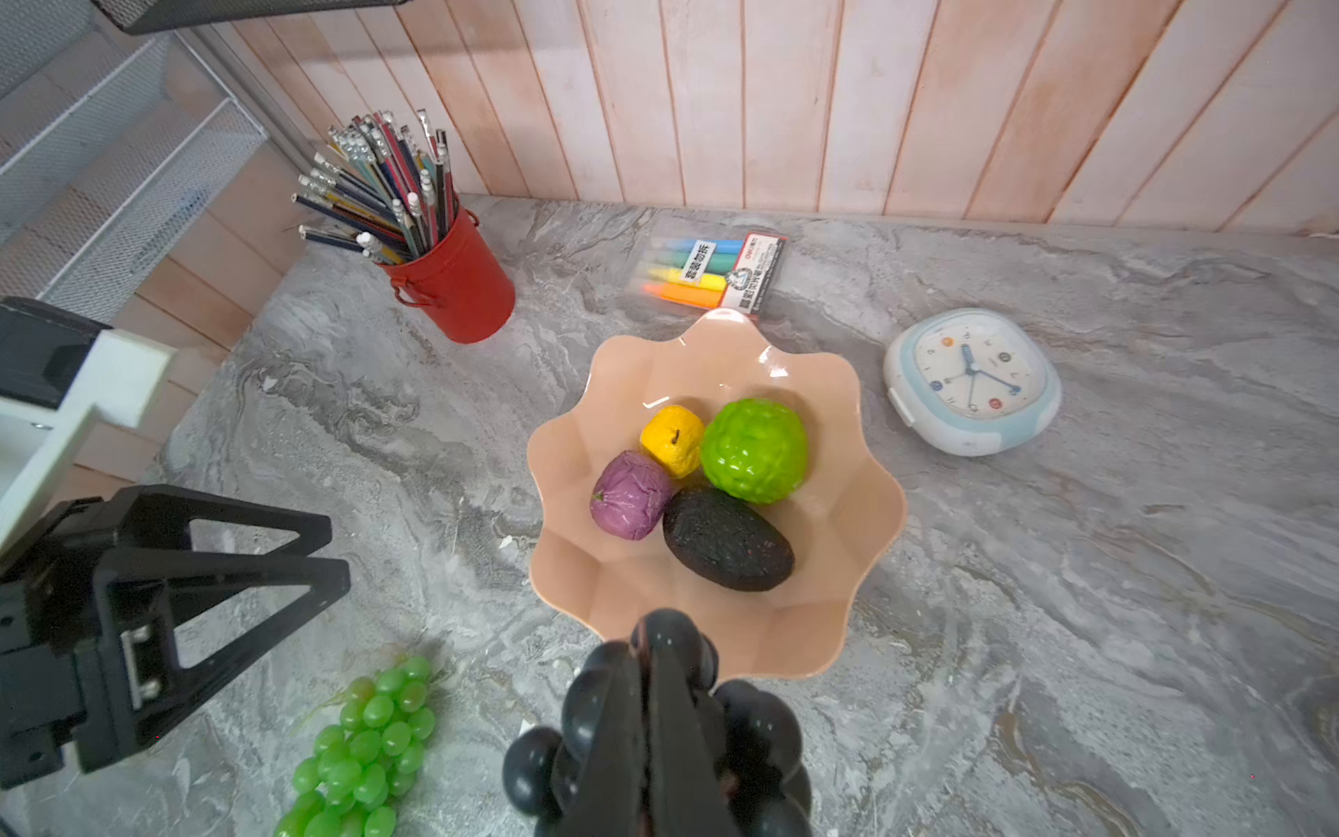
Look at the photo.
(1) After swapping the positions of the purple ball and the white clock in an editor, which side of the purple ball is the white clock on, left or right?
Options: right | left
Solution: left
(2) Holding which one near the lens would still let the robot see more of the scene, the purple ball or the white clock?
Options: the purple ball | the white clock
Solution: the purple ball
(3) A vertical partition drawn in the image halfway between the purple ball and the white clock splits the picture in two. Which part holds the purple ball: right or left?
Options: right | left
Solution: left
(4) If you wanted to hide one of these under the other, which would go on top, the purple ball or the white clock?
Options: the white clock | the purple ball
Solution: the white clock
